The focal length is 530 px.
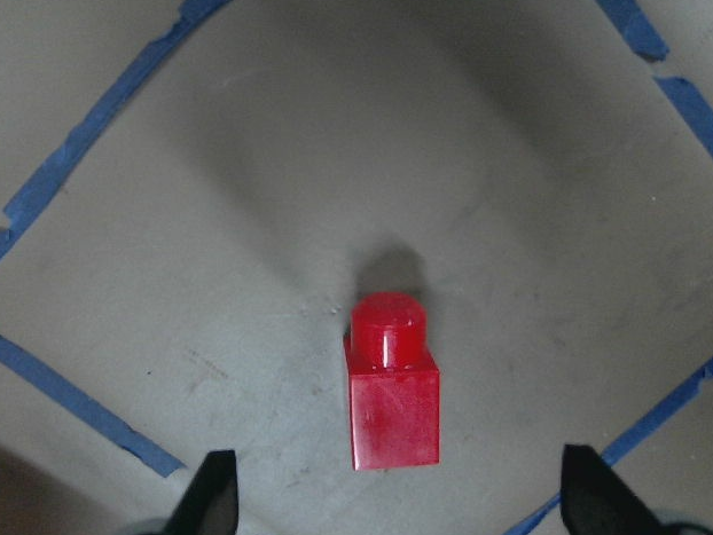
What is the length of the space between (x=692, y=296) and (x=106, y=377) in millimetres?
231

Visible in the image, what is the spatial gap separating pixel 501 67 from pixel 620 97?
0.149ft

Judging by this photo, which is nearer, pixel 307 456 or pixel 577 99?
pixel 577 99

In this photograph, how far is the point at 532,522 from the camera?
0.786ft

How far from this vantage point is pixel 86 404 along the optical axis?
0.662ft

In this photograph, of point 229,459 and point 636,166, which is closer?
point 229,459

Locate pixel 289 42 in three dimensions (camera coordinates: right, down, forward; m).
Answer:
(-0.022, -0.073, 0.172)

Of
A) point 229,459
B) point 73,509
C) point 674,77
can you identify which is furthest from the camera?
point 73,509

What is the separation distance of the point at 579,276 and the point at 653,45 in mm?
86

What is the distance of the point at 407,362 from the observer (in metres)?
0.18

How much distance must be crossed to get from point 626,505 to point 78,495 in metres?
0.20

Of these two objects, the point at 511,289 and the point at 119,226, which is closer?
the point at 119,226

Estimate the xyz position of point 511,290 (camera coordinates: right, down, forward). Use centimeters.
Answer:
(6.0, 0.9, 20.5)

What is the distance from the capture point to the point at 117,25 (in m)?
0.17

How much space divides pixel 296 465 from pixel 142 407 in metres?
0.07

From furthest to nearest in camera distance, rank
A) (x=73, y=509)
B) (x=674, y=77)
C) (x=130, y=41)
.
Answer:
1. (x=73, y=509)
2. (x=674, y=77)
3. (x=130, y=41)

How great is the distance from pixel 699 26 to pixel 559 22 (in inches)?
2.01

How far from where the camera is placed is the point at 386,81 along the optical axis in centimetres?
17.9

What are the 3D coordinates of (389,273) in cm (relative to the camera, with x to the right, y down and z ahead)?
(1.2, 0.2, 19.8)

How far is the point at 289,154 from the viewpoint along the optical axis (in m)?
0.18

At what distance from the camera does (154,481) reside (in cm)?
21.4

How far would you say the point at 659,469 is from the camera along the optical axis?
238mm

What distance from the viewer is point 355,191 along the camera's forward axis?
0.19 metres
